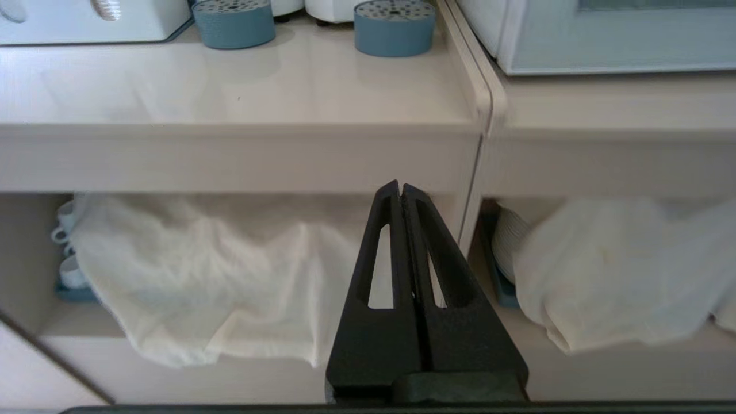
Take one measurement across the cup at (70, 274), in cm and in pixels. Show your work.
Actual size ~ 6.7 cm
Endpoints: (64, 260), (77, 288)
Size in pixels = sqrt((77 - 64)**2 + (288 - 260)**2) = 31 px
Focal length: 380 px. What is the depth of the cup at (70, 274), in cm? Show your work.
Depth = focal length * actual size / size in pixels = 380 * 6.7 / 31 = 82.1 cm
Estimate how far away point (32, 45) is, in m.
0.60
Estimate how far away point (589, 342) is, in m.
0.71
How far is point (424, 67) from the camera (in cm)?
50.7
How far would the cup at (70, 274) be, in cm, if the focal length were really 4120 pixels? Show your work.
Depth = focal length * actual size / size in pixels = 4120 * 6.7 / 31 = 890.5 cm
